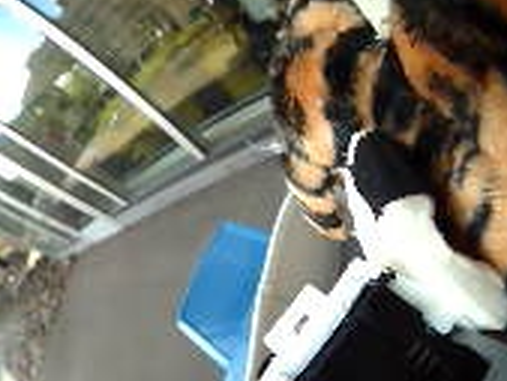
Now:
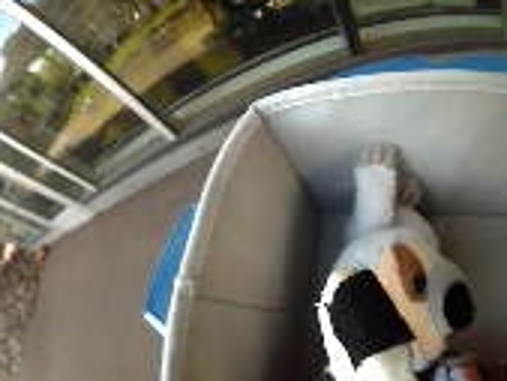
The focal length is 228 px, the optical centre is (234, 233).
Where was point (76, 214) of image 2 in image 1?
[104, 226]
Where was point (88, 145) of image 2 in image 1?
[116, 160]
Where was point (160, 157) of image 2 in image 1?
[189, 175]
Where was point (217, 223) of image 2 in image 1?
[282, 249]
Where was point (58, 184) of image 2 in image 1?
[87, 196]
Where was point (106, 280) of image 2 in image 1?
[133, 290]
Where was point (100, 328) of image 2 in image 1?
[126, 336]
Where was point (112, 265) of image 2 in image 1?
[140, 276]
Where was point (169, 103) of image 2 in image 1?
[197, 122]
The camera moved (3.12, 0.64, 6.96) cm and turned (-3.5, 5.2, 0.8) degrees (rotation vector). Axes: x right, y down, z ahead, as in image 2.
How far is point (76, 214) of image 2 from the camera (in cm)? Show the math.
Same point in image 1: (104, 226)
Lens distortion: too large to triangulate
Depth ≈ 229.9 cm
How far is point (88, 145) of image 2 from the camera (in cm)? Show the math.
Same point in image 1: (116, 160)
Lens distortion: too large to triangulate
Depth ≈ 160.3 cm
